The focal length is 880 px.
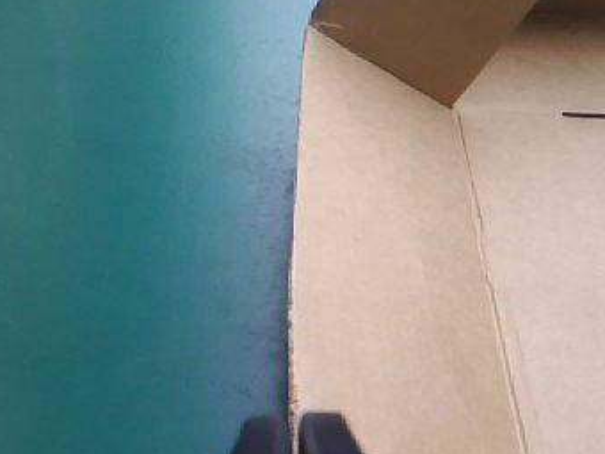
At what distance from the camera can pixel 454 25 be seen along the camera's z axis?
467 mm

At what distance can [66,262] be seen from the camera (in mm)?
394

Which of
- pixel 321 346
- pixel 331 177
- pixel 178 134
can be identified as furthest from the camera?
pixel 178 134

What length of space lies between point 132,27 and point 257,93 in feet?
0.371

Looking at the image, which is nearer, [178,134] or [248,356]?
[248,356]

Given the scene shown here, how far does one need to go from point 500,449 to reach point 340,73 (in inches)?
8.25

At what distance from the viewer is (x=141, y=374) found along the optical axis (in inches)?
13.59

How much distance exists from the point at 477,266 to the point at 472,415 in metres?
0.093

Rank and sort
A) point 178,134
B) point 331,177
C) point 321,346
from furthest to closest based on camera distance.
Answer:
point 178,134 → point 331,177 → point 321,346

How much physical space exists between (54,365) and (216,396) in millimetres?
67

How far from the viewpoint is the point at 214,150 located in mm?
466

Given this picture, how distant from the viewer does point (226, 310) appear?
37.4 centimetres

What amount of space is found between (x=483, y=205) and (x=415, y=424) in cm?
16.5

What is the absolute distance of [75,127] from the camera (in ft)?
1.570

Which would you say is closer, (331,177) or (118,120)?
(331,177)

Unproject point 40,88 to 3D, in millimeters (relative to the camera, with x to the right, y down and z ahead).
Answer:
(-151, -80, 508)

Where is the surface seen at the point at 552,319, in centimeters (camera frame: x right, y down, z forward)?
(10.6, 4.0, 37.6)

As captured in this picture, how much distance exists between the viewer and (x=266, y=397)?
33.9cm

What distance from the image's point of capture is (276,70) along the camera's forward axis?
0.533m

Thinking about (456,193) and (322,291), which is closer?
(322,291)

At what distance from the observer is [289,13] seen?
591 millimetres

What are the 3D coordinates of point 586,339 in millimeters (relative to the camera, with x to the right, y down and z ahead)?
(118, 47, 369)

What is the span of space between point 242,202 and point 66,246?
8.7 centimetres
